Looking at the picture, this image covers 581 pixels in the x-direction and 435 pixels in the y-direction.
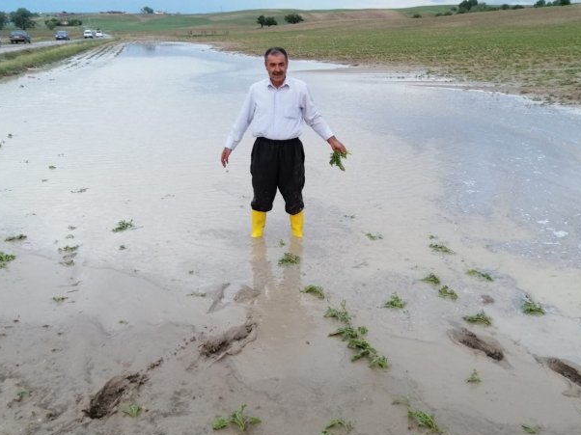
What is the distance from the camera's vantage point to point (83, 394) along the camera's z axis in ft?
10.5

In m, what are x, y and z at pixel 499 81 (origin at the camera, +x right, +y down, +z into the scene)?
(8.22, -5.35, 19.86)

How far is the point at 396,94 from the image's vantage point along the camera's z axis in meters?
17.6

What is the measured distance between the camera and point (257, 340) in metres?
3.88

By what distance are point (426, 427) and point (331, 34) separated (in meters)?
74.9

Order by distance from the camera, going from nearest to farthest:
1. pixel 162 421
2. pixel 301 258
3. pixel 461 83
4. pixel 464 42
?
pixel 162 421
pixel 301 258
pixel 461 83
pixel 464 42

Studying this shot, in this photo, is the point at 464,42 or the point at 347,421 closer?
the point at 347,421

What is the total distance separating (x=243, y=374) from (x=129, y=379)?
0.77m

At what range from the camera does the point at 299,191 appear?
5500mm

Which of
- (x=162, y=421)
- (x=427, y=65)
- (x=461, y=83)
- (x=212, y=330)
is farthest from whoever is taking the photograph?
(x=427, y=65)

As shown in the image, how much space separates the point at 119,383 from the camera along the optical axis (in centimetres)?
335

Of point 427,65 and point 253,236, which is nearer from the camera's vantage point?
point 253,236

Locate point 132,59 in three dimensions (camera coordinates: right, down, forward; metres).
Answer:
(-12.29, -12.33, 39.04)

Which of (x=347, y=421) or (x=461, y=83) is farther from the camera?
(x=461, y=83)

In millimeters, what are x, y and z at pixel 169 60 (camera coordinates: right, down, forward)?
(-9298, -12074, 38506)

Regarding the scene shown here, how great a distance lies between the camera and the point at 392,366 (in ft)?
11.7

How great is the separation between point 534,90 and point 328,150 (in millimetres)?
10796

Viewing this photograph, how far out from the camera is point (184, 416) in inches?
121

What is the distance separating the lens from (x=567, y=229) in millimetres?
6106

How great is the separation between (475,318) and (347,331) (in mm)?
1106

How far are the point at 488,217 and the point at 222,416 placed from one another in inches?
185

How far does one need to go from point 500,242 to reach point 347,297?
2.26 metres

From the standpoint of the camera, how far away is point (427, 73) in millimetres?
23725
